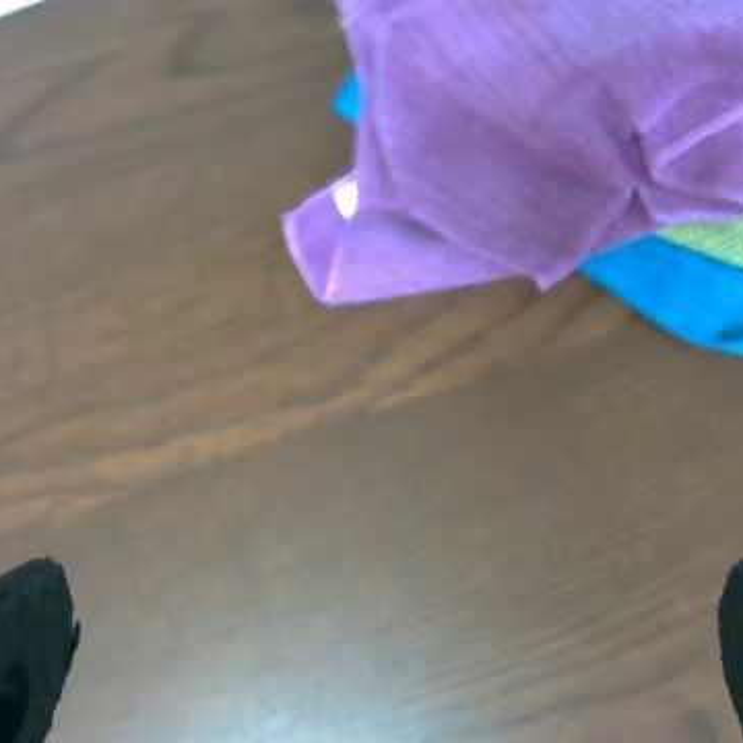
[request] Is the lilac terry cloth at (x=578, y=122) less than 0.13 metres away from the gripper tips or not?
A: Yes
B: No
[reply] B
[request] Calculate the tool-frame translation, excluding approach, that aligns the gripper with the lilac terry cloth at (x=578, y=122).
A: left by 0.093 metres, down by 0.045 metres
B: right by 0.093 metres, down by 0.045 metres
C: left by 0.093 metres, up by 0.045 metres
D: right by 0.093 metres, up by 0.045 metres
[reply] D
